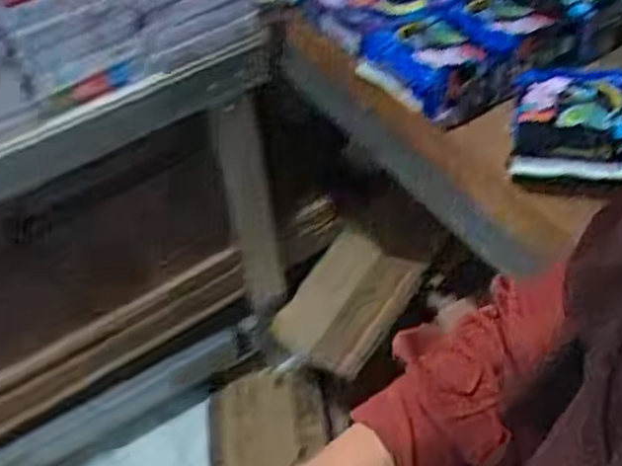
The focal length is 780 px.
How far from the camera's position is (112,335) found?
1.41 metres

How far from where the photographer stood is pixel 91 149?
110.1 cm

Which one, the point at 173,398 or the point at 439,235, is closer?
the point at 439,235

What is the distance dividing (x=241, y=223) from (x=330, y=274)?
0.28m

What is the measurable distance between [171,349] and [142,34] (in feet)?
2.14

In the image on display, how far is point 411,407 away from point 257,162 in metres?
0.89

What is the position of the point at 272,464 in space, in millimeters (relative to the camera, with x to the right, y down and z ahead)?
(-78, 474, 1588)

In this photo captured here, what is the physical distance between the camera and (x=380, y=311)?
4.199ft

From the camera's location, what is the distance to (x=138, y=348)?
1.45 m

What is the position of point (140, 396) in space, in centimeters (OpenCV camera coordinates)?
(-33.3, 32.0, 151.1)

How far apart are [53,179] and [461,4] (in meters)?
0.62

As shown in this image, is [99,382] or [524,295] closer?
[524,295]

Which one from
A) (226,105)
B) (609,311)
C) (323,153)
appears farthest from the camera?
(323,153)

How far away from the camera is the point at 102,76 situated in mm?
1047

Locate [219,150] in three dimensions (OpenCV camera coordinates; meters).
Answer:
(-0.147, -0.133, 1.250)

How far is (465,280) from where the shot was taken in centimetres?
121.7

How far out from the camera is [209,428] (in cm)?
156.4

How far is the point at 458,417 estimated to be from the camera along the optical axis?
17.76 inches

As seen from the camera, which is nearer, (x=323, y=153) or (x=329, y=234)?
(x=323, y=153)

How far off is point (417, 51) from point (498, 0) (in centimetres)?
16.3

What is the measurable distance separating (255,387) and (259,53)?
75.4 centimetres

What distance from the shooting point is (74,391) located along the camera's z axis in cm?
142.8

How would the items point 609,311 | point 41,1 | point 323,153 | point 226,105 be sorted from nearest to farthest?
point 609,311, point 41,1, point 226,105, point 323,153
